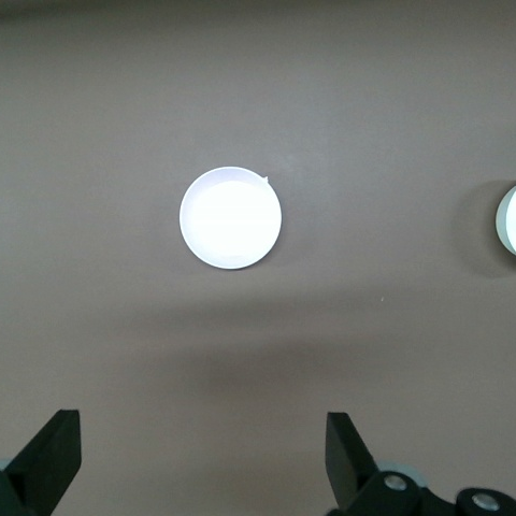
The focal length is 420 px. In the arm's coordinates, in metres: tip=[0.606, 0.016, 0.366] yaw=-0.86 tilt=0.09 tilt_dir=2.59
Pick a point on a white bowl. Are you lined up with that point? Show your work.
White bowl: at (231, 206)
Going straight down, the gripper lands at: (248, 277)
Gap right in the picture ~ -0.020 m
Gap up in the picture ~ 0.090 m
Picture right, in the arm's axes = (cos(yaw), sin(yaw)) = (cos(-0.86), sin(-0.86)) = (0.652, -0.758)
Picture up, in the arm's axes = (-sin(yaw), cos(yaw)) = (0.758, 0.652)
Move = gap right * picture right + gap up * picture up = -0.020 * (0.652, -0.758) + 0.090 * (0.758, 0.652) = (0.055, 0.074) m
Target = tip + move = (0.606, 0.016) + (0.055, 0.074) = (0.661, 0.090) m
Distance to move = sqrt(0.055**2 + 0.074**2) = 0.092 m
Lined up (within 0.02 m)? 0.092 >= 0.02, so no
